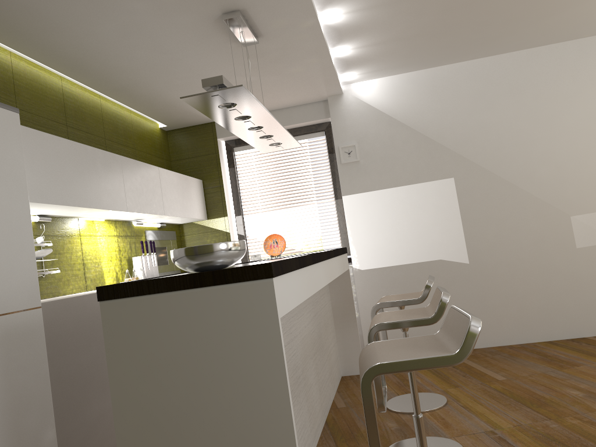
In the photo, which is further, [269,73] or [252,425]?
[269,73]

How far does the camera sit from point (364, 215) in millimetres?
5145

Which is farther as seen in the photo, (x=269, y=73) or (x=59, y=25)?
(x=269, y=73)

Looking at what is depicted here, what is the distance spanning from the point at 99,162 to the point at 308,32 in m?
1.72

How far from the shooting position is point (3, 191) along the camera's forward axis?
8.04 ft

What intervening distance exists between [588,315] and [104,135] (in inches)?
181

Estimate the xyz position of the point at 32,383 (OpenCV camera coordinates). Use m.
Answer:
(-1.26, 0.76, 2.45)

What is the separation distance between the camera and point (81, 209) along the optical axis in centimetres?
340

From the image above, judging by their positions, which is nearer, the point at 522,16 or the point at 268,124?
the point at 268,124

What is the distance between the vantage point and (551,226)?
4832 millimetres

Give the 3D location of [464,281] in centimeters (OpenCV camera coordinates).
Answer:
(160, 56, 496)

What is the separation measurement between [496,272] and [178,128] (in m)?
3.60

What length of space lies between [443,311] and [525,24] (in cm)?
295

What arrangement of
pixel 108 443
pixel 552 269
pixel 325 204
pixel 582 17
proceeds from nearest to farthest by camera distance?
pixel 108 443 < pixel 582 17 < pixel 552 269 < pixel 325 204

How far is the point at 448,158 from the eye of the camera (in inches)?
197

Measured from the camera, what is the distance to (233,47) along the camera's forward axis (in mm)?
3693

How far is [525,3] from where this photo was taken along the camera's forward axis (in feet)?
12.7

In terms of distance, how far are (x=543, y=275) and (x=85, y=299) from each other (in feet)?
13.1

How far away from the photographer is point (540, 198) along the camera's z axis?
485 centimetres

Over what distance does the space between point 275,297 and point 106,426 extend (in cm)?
185

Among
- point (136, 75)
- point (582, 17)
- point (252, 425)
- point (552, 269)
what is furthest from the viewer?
point (552, 269)

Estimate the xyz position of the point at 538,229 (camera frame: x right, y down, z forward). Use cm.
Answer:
(226, 6, 485)

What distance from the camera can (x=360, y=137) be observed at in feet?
17.0
